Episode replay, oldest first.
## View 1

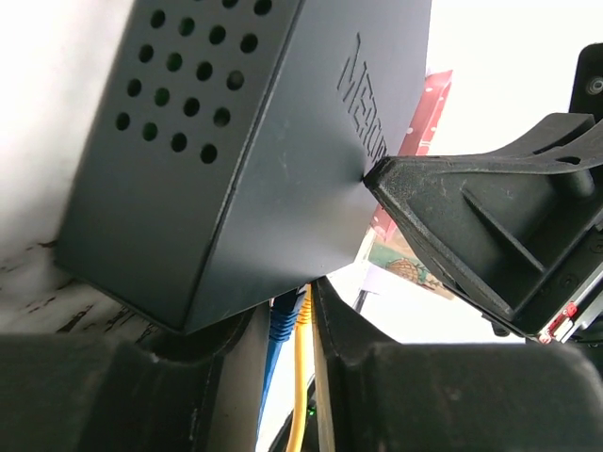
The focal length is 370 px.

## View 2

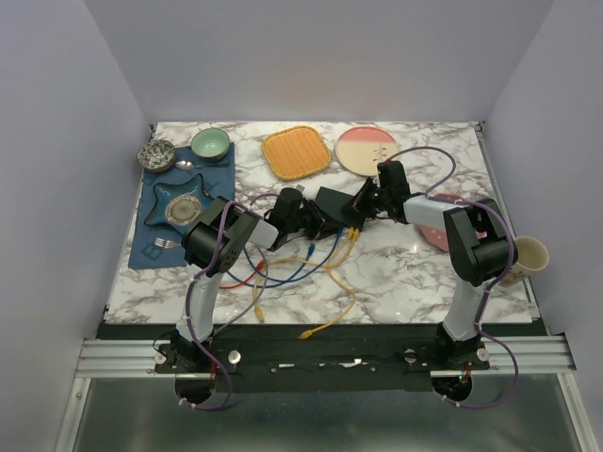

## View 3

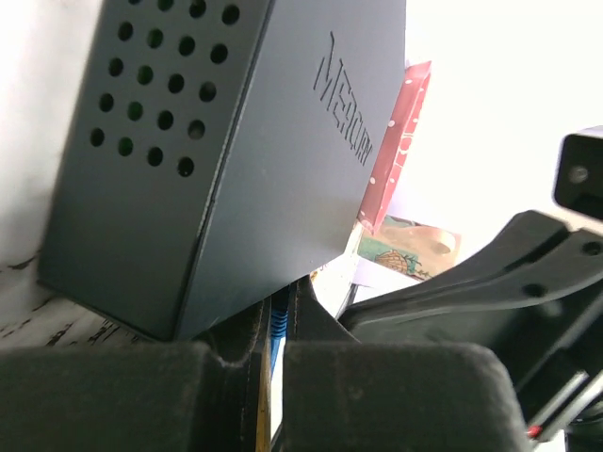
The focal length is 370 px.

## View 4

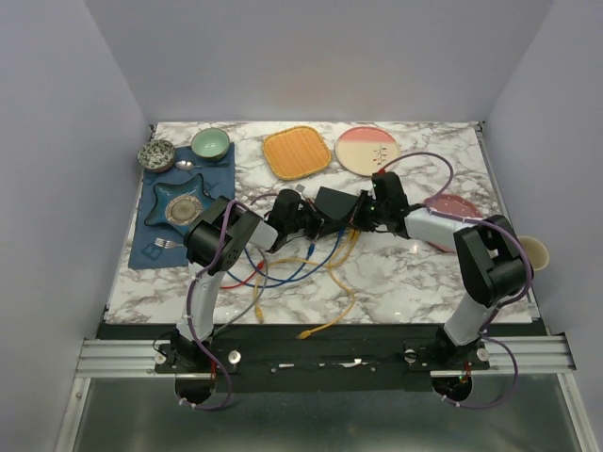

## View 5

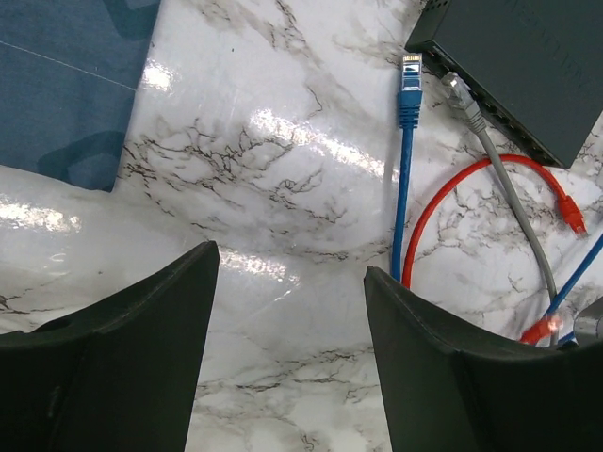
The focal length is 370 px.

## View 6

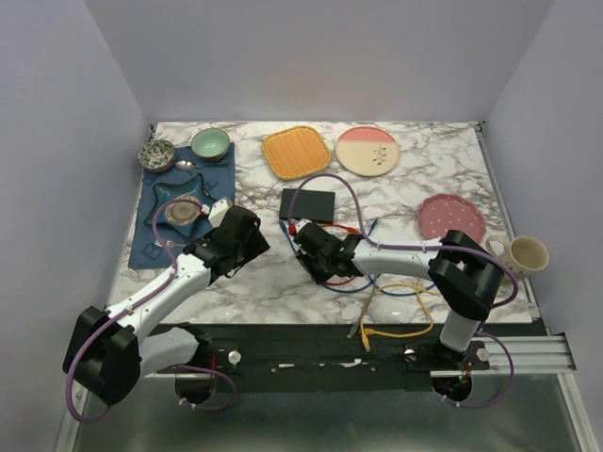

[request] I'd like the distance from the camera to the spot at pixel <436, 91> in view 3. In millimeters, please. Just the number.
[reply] 566
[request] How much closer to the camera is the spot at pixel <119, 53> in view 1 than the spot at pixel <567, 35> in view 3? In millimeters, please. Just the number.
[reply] 439
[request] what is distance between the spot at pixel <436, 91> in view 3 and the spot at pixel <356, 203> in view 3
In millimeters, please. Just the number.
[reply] 481
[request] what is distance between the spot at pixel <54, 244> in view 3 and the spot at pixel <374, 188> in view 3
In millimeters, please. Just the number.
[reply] 319
